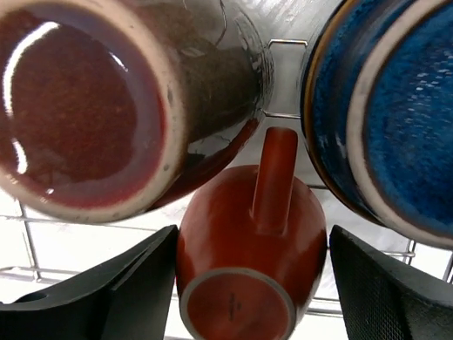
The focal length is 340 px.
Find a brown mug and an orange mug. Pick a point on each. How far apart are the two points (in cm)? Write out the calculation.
Brown mug: pixel (101, 94), depth ~ 5.5 cm
Orange mug: pixel (249, 274), depth ~ 10.3 cm
Gap in the image plane ~ 4.7 cm
Depth gap = 10.3 - 5.5 = 4.8 cm
Straight-line distance = sqrt(gap in the image plane**2 + depth gap**2) = sqrt(4.7**2 + 4.8**2) = 6.7 cm
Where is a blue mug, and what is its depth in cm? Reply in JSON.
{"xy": [432, 103], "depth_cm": 5.7}
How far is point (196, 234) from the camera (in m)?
0.119
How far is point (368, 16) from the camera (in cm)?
6.2
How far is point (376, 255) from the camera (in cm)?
10.6
